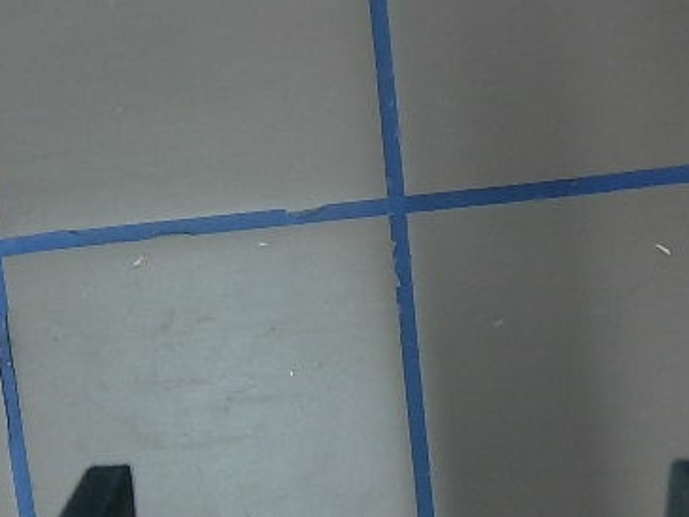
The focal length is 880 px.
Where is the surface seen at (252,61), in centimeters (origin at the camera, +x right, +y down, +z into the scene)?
(-5.2, -11.2, 50.1)

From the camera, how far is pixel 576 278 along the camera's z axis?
1.655 ft

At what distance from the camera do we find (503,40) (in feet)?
1.62

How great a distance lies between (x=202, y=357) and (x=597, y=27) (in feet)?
0.96

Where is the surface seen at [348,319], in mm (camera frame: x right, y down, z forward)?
(2, 36, 512)

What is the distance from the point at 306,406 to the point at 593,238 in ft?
0.63

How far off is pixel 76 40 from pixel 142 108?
0.05m

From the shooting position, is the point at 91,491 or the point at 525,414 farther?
the point at 525,414

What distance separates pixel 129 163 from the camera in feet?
1.67

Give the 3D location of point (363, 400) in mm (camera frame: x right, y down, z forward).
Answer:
(11, 83, 516)

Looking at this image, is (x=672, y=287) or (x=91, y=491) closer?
(x=91, y=491)

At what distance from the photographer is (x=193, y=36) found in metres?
0.50

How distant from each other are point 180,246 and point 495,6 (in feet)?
0.73

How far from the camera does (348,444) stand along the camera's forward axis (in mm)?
519

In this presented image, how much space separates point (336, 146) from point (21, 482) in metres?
0.28

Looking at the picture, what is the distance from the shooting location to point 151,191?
510 millimetres

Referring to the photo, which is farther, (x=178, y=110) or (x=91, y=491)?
(x=178, y=110)

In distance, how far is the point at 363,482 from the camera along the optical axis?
20.49 inches

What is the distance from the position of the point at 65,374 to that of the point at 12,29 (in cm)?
20.3

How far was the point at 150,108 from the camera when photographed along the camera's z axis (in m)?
0.51

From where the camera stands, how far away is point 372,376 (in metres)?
0.51
